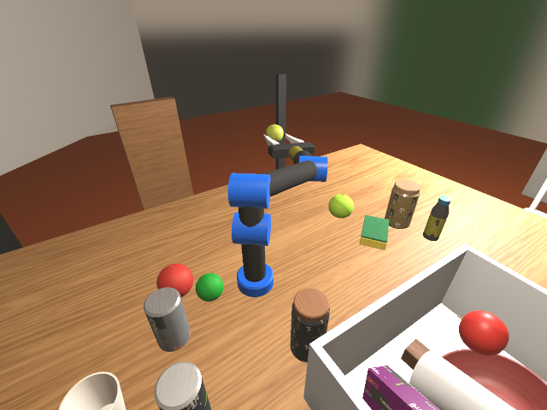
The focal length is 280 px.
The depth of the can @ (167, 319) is 0.511 m.
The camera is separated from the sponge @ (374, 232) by 0.820 m.
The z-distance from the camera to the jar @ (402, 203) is 0.832 m.
